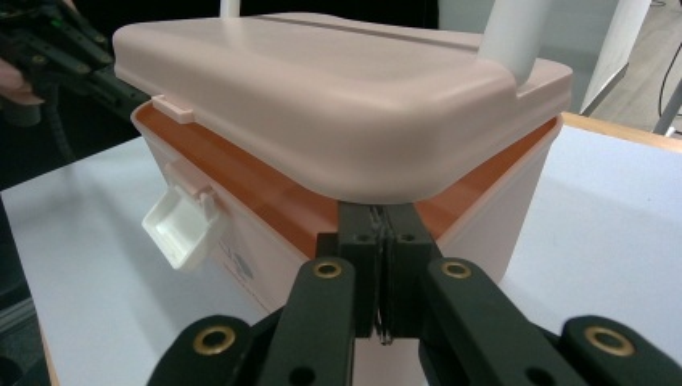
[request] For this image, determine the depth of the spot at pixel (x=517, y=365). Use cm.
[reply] 4.7
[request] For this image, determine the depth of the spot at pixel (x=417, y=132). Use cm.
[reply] 8.3
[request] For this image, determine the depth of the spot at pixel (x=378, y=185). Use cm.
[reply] 8.8
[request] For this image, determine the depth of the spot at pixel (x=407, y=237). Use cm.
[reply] 7.7
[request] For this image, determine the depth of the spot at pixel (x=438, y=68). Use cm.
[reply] 10.0
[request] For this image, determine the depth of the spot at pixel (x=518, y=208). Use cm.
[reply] 18.5
